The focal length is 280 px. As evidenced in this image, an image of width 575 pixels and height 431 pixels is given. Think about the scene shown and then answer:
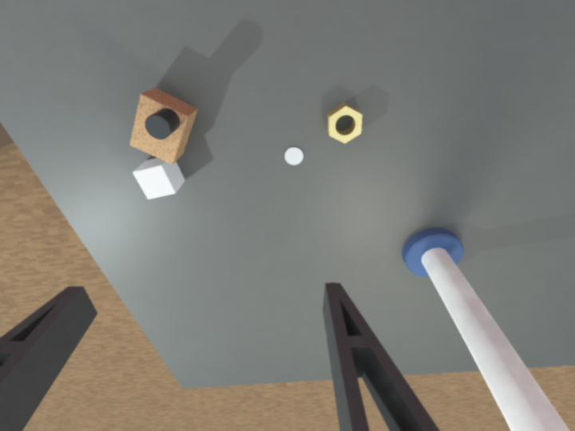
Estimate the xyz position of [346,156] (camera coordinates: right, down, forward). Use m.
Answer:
(0.080, -0.080, 0.385)

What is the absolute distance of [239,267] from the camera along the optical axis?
0.499 m

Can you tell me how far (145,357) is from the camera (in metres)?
2.167

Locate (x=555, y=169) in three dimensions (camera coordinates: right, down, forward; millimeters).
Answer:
(368, -63, 389)

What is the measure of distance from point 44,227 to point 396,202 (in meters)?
1.834

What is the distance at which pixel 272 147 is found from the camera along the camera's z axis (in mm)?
380

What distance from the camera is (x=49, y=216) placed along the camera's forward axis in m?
1.479

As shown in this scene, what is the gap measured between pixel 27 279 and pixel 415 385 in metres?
2.879

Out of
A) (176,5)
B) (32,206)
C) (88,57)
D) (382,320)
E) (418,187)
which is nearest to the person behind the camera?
(176,5)

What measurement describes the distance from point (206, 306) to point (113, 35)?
45.0cm

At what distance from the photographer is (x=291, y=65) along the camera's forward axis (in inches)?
12.87

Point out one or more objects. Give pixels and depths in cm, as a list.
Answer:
- cube (159, 177): 36.2 cm
- coin (294, 156): 38.4 cm
- cylinder (162, 124): 29.4 cm
- nut (346, 132): 35.5 cm
- box (173, 142): 33.7 cm

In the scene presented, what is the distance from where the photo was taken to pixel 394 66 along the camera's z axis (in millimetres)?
325

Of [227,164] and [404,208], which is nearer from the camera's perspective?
[227,164]

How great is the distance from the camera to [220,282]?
1.704 feet

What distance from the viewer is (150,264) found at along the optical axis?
0.499m

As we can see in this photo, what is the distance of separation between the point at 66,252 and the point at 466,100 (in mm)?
1975
